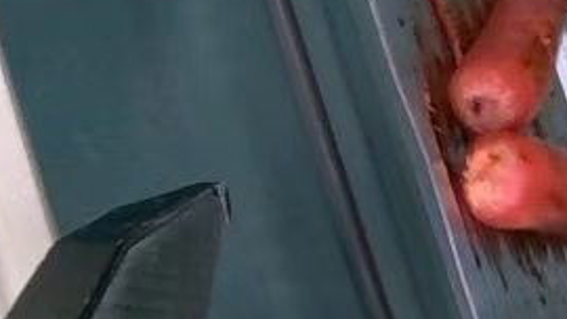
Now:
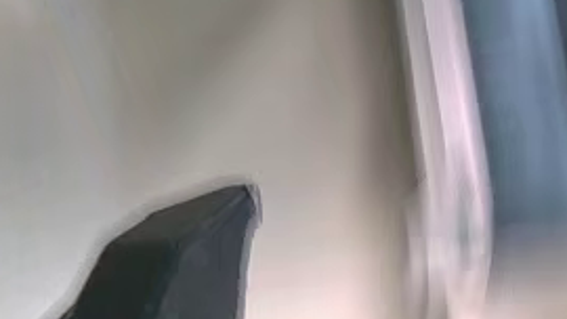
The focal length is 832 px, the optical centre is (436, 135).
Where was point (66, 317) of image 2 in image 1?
on the gripper
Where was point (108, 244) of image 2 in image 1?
on the gripper
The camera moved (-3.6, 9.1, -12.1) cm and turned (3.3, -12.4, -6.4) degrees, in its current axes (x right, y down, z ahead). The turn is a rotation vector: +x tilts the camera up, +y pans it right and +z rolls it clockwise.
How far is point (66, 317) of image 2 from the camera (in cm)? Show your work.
In image 1: it moves with the camera, so can't triangulate
Estimated depth ≈ 6.6 cm
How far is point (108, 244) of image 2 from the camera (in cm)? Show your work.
In image 1: it moves with the camera, so can't triangulate
Estimated depth ≈ 7.6 cm
